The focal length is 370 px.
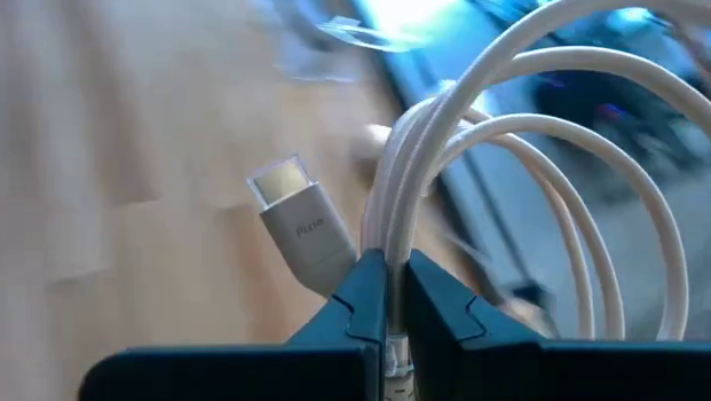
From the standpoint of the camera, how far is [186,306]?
0.971 ft

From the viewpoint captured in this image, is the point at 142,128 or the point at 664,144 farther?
the point at 664,144

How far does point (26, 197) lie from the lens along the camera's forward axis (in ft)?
0.895

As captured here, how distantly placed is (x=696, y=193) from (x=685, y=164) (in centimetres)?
23.2

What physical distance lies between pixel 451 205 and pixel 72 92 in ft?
1.368

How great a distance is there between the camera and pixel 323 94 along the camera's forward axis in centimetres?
46.8

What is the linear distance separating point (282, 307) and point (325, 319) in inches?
11.24

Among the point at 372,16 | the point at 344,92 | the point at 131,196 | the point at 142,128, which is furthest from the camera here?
the point at 372,16

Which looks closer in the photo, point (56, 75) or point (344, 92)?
point (56, 75)

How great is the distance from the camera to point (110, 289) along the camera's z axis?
0.276m

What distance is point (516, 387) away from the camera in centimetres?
4.2

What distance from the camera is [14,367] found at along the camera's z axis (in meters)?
0.235

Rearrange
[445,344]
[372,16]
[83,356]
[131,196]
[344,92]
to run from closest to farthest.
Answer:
[445,344] < [83,356] < [131,196] < [344,92] < [372,16]

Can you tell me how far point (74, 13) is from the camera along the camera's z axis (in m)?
0.348

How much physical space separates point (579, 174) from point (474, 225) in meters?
2.462

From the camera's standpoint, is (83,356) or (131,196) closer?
(83,356)

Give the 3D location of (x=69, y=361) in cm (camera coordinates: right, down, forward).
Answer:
(-19.1, 10.7, 24.8)

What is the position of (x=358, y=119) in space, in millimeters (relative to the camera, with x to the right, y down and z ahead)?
(5, -105, 482)

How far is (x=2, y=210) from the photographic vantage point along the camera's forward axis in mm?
263

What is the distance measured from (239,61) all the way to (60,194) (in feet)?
0.745

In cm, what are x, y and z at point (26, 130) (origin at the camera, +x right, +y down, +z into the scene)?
(-25.5, -5.5, 29.0)

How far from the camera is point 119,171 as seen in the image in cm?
31.2

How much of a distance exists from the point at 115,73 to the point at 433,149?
36.3 cm
